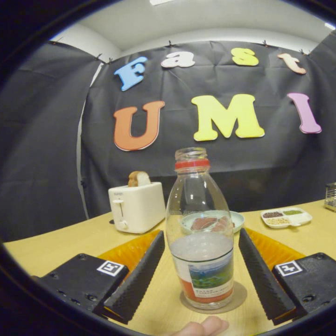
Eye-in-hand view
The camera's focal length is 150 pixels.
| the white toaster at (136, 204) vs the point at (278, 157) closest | the white toaster at (136, 204) |
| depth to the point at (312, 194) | 0.478 m |
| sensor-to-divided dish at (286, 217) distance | 0.318 m |
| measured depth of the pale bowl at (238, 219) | 0.368 m |
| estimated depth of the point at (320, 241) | 0.144 m |
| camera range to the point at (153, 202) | 0.491 m |
